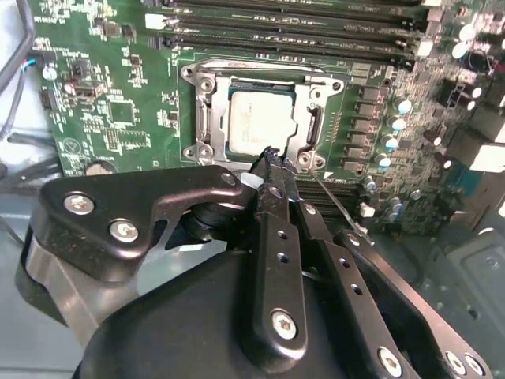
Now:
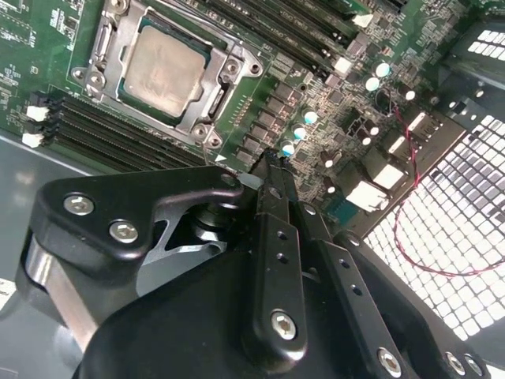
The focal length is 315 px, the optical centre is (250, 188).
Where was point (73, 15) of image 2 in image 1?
[173, 109]
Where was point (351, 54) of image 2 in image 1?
[431, 35]
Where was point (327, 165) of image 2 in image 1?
[436, 143]
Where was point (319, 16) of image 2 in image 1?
[383, 13]
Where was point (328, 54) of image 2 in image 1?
[405, 44]
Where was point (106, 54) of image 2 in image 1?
[208, 129]
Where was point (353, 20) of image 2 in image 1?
[423, 4]
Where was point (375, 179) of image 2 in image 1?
[496, 139]
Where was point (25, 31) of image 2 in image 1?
[142, 137]
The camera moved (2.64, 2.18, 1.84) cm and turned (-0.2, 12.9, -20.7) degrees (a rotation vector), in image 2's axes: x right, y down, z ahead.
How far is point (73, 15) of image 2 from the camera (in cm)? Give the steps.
In image 1: (173, 109)
Lens distortion: small
Without the rotation = (173, 109) rotated by (0.2, -12.9, 20.7) degrees = (131, 65)
Parallax in x = 131 − 73 = 58 px
Pixels from centre = 131 − 250 = -119 px
Depth = (focal length × move right − pixels from centre × move ahead) / parallax = (315 × 2.64 − (-119) × 1.84) / 58 = (831.6 − (-218.96)) / 58 = 1050.56 / 58 = 18.1 cm
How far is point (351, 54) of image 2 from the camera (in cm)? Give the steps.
In image 1: (431, 35)
Lens distortion: small
Without the rotation = (431, 35) rotated by (0.2, -12.9, 20.7) degrees = (384, 104)
Parallax in y = 104 − 54 = 50 px
Pixels from centre = 104 − 188 = -84 px
Depth = (focal length × move down − pixels from centre × move ahead) / parallax = (315 × 2.18 − (-84) × 1.84) / 50 = (686.7 − (-154.56)) / 50 = 841.26 / 50 = 16.8 cm
